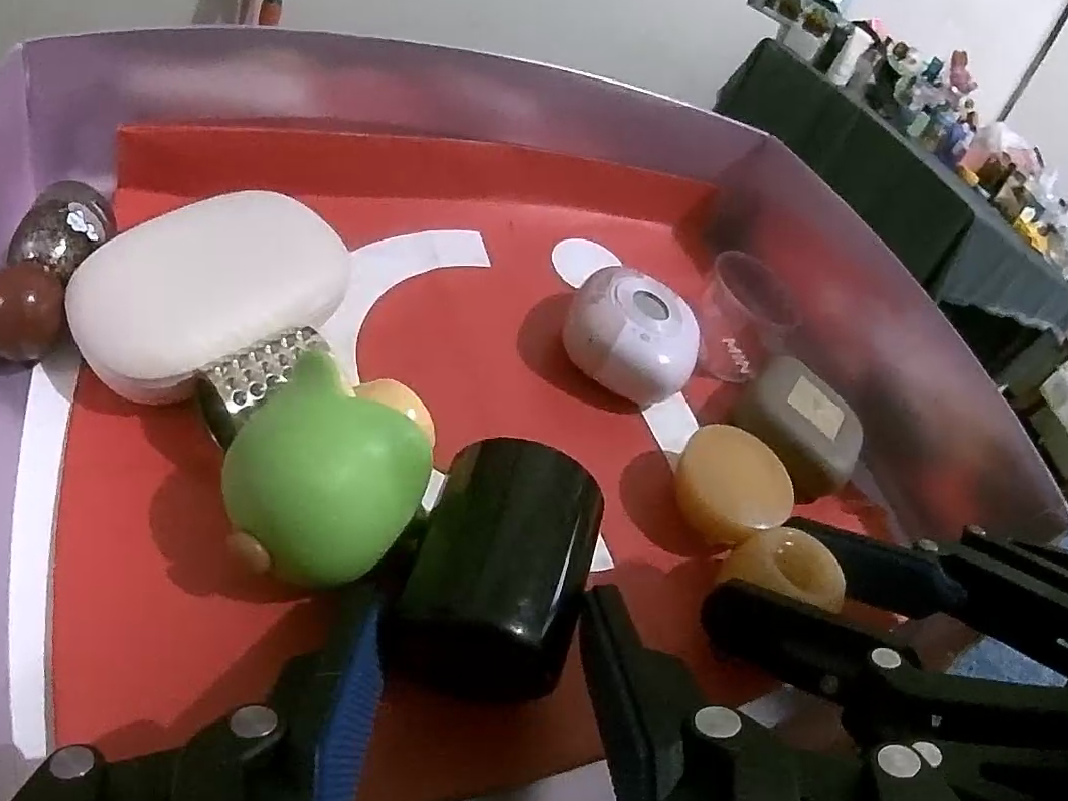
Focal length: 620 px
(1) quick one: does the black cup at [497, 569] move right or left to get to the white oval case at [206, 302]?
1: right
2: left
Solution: 2: left
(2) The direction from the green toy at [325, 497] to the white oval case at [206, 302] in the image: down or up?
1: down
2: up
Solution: 2: up
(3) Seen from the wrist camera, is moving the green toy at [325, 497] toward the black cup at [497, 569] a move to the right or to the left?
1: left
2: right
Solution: 2: right
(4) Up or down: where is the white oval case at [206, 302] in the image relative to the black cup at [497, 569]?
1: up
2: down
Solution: 1: up
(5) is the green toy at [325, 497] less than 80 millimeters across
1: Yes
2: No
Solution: 1: Yes
